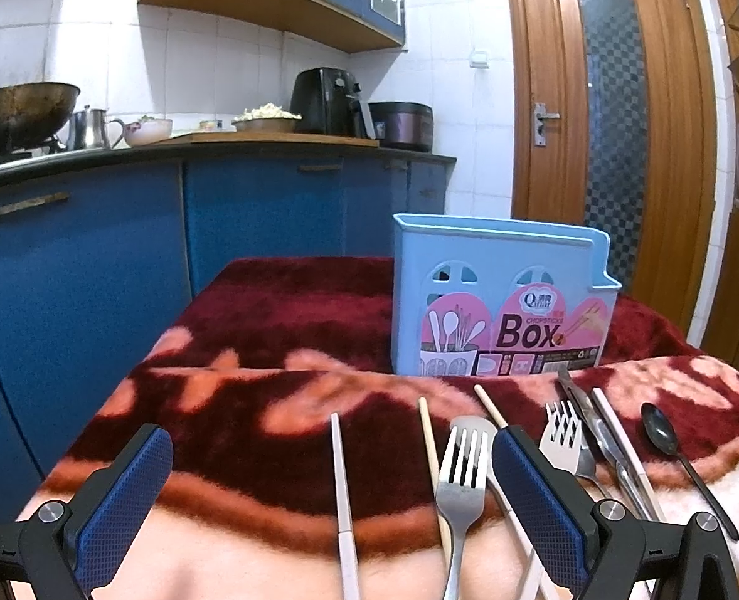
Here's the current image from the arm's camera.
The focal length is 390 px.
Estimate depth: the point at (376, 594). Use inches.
The depth is 4.6 inches.
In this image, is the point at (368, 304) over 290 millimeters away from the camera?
yes
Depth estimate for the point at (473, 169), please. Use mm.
Around 1527 millimeters.
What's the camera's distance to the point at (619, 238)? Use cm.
About 129.5 centimeters.
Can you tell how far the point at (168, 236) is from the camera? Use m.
About 0.579 meters from the camera.
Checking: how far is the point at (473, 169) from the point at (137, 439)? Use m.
Just about 1.634 meters.
